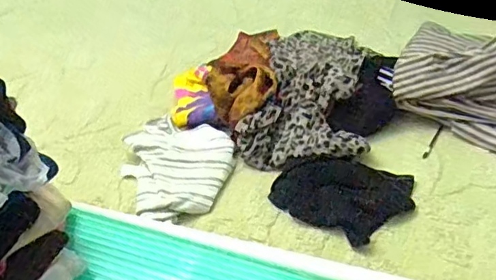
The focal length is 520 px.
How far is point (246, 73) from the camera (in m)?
0.977
